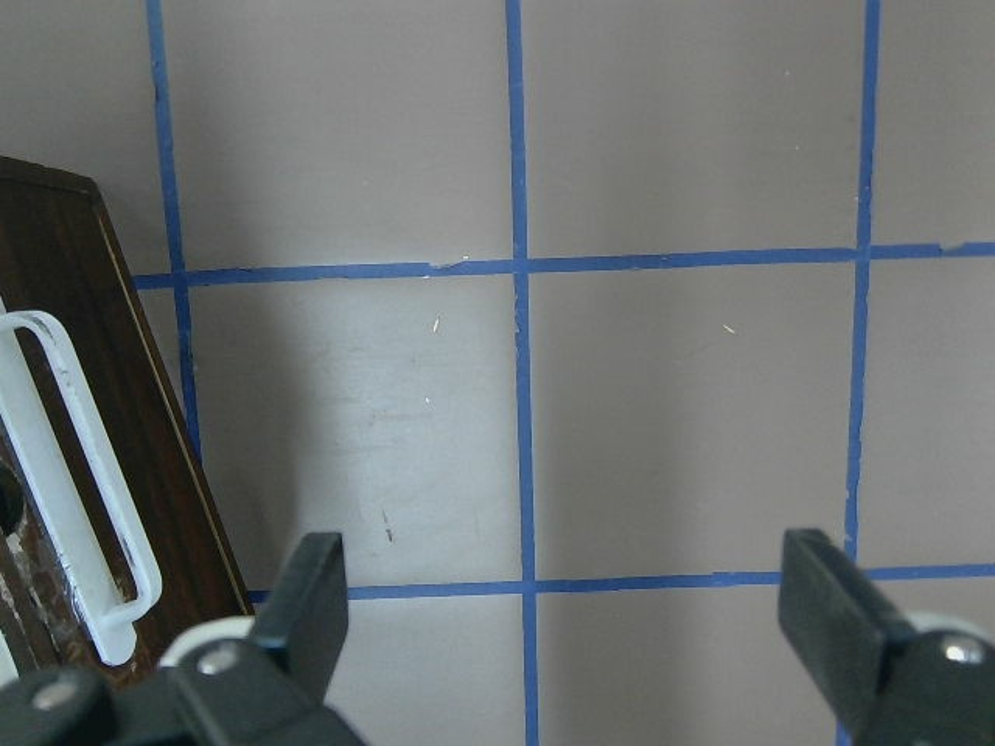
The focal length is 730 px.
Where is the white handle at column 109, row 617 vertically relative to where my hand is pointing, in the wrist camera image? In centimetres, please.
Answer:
12.5 cm down
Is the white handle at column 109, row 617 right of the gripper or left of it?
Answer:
left
